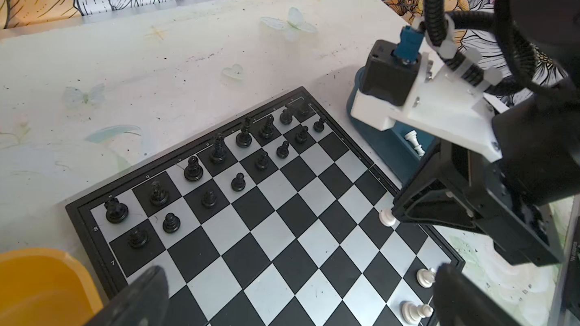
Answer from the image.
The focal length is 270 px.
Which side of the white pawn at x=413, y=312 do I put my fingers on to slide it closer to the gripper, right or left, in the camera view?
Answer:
right
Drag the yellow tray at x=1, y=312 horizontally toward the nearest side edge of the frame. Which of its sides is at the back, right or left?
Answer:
right
